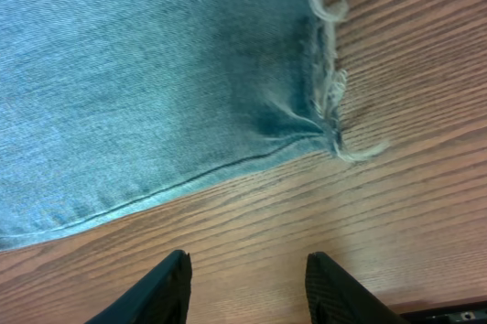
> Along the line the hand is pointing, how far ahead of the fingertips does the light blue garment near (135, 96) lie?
The fingertips would draw even with the light blue garment near (135, 96) after a forward move of 6.8 centimetres.
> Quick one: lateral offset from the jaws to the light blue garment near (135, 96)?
In the left-right direction, the light blue garment near (135, 96) is displaced from the claw by 5.4 centimetres left.
